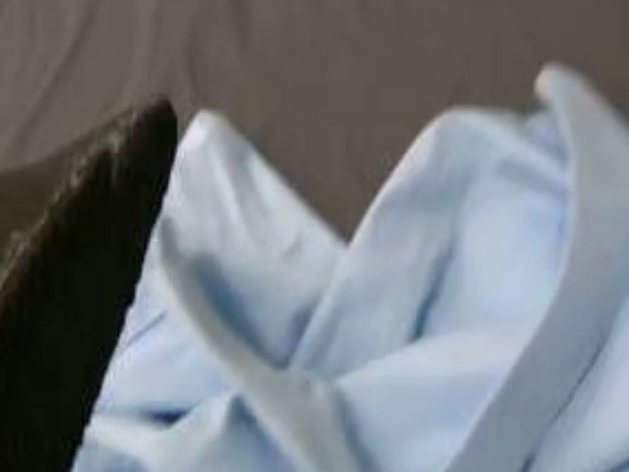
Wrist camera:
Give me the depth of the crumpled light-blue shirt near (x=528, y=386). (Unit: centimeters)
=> 30.6
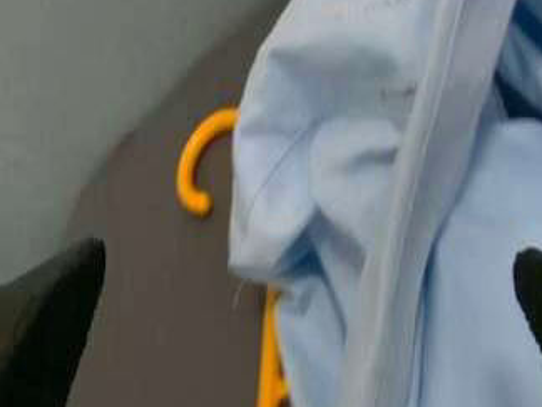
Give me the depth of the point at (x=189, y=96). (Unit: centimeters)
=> 43.2
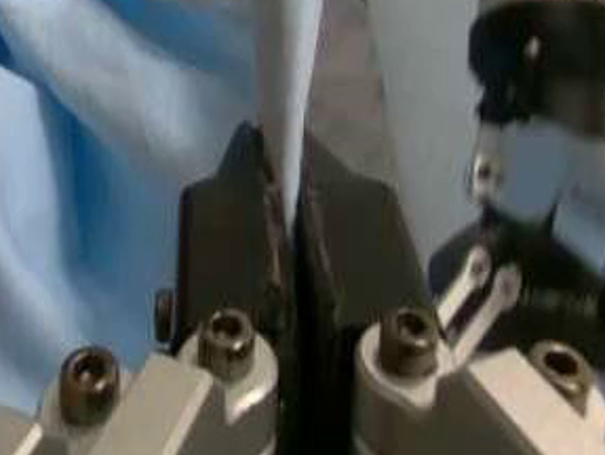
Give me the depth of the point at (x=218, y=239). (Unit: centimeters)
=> 10.8
